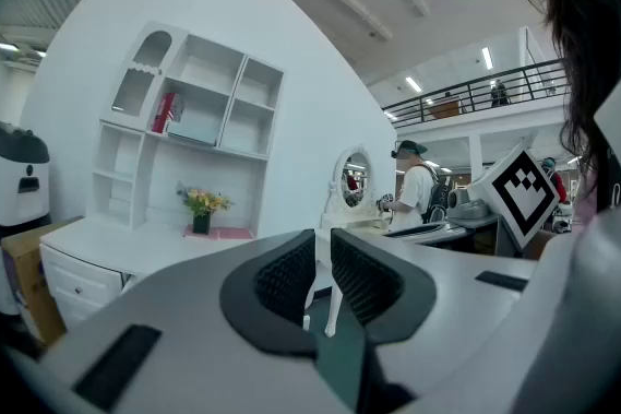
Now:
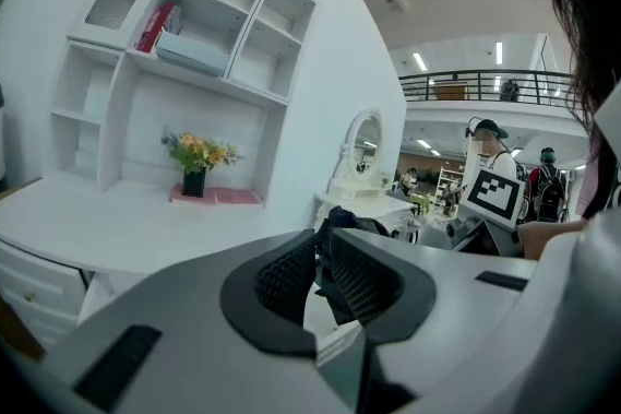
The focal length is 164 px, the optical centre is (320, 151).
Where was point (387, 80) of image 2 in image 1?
[369, 116]
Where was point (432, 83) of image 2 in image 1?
[427, 103]
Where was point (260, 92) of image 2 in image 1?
[244, 153]
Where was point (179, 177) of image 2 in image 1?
[190, 219]
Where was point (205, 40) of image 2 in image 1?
[203, 114]
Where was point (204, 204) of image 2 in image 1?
[209, 239]
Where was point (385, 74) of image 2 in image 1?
[366, 112]
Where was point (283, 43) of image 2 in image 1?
[261, 110]
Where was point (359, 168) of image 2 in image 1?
[350, 202]
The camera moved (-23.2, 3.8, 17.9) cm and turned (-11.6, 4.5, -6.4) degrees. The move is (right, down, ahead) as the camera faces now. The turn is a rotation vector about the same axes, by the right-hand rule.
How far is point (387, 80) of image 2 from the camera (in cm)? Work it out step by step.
In image 1: (369, 116)
Lens distortion: too large to triangulate
Estimated depth ≈ 174.7 cm
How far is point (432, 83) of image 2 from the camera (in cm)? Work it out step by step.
In image 1: (427, 103)
Lens distortion: too large to triangulate
Estimated depth ≈ 386.3 cm
